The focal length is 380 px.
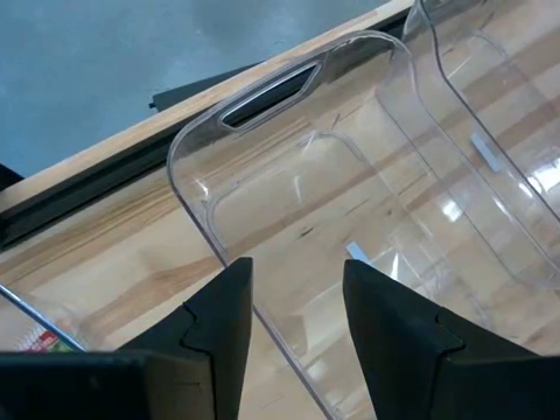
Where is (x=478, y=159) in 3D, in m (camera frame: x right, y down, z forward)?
(0.181, -0.046, 0.347)

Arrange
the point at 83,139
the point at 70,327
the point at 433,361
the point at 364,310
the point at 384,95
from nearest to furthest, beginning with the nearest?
the point at 433,361
the point at 364,310
the point at 70,327
the point at 384,95
the point at 83,139

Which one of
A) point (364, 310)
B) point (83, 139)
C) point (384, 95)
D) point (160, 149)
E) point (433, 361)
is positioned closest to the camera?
point (433, 361)

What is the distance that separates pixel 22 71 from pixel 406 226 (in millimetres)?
1430

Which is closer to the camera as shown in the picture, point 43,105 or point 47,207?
point 47,207

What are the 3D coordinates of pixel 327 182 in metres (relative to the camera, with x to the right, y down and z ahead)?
(0.040, -0.023, 0.324)

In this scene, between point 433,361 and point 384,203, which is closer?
point 433,361

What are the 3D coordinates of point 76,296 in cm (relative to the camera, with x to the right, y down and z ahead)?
(-15.3, 6.5, 27.7)

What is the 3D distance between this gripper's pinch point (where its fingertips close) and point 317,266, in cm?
19.7

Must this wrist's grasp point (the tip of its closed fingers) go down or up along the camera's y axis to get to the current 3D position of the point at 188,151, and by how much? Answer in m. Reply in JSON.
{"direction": "up", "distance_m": 0.069}

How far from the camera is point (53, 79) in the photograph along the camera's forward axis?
49.15 inches

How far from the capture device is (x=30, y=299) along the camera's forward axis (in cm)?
27.2

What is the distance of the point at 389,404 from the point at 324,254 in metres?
0.228

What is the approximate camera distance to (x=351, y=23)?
361mm

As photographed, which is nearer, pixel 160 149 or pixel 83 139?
pixel 160 149

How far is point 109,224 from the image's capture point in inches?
11.54

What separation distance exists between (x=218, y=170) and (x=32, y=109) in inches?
48.04

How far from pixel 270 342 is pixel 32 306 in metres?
0.179

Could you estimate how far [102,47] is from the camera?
129.9 cm

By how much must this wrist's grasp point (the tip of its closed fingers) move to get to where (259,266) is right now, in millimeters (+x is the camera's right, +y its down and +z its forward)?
(-23, 25, 188)

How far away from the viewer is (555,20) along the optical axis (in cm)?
40.1

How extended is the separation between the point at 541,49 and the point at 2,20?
161.0 cm

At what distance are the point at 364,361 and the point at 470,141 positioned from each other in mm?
318

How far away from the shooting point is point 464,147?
349 millimetres

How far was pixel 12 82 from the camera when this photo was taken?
1233 millimetres

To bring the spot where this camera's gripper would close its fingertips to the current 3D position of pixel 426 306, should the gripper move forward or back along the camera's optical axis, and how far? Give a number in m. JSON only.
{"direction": "back", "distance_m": 0.033}

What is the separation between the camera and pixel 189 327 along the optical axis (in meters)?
0.066
